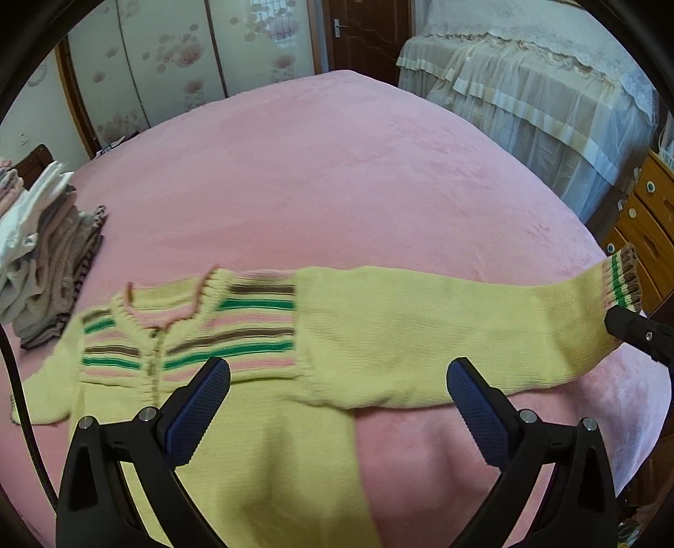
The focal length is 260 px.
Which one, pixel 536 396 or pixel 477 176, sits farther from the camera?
pixel 477 176

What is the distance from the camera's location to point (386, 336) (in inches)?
7.49

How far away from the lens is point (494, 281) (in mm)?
215

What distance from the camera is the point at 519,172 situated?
33.2 cm

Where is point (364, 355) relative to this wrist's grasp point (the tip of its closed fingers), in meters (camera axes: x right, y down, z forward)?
(0.021, 0.014, 0.051)

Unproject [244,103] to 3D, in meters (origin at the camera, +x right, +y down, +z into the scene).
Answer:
(-0.352, -0.711, 0.780)

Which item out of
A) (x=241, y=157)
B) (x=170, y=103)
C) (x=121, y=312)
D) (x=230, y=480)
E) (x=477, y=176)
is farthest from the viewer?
(x=170, y=103)

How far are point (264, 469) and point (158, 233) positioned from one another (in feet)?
1.13

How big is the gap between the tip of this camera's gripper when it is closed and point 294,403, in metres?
0.07

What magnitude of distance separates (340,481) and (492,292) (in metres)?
0.20

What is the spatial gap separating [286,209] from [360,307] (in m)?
0.16

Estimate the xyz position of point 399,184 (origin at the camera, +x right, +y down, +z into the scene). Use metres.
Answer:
(0.083, -0.131, 0.310)

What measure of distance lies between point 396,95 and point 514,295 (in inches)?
27.12

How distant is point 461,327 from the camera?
0.19m

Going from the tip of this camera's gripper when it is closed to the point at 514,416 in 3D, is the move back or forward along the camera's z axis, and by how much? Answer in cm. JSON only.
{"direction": "back", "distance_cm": 6.7}

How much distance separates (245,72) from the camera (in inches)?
53.02

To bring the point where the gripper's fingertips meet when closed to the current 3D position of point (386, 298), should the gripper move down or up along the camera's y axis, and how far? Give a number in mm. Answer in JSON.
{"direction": "up", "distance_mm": 25}

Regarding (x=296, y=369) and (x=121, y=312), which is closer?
(x=296, y=369)

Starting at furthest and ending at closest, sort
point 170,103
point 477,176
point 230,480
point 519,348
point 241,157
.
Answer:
point 170,103
point 241,157
point 477,176
point 519,348
point 230,480

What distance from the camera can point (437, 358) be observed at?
17.7cm

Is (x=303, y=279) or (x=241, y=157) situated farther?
(x=241, y=157)

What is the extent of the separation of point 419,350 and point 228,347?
14.7 centimetres

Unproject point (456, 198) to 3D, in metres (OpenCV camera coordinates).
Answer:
(0.151, -0.111, 0.288)

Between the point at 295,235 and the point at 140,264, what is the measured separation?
8.77 inches

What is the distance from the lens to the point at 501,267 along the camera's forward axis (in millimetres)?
223

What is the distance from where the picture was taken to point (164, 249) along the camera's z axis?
0.946 feet

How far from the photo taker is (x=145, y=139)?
0.81 meters
